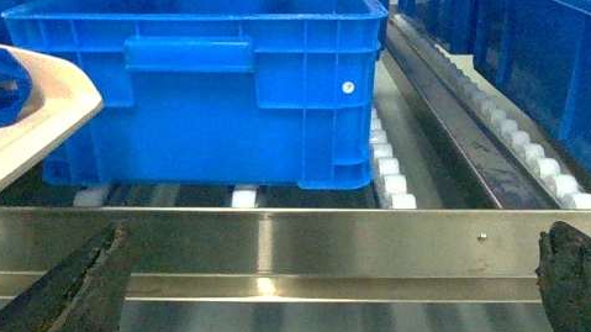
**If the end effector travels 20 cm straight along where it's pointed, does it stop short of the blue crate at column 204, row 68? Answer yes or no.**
Yes

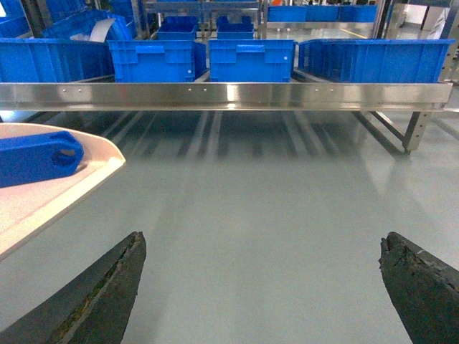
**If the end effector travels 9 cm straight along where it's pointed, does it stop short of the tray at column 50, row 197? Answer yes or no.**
Yes

